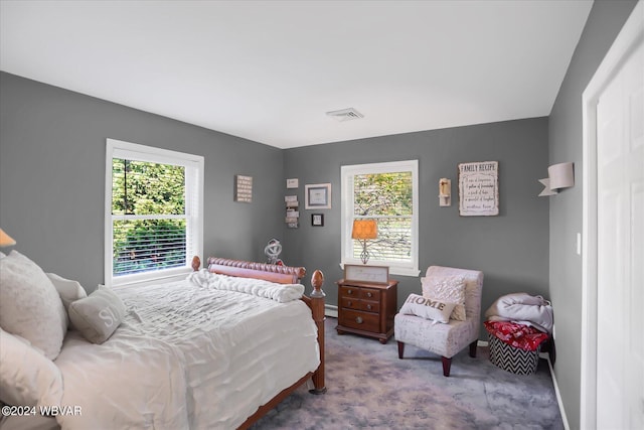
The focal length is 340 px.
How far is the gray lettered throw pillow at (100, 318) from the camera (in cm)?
178.8
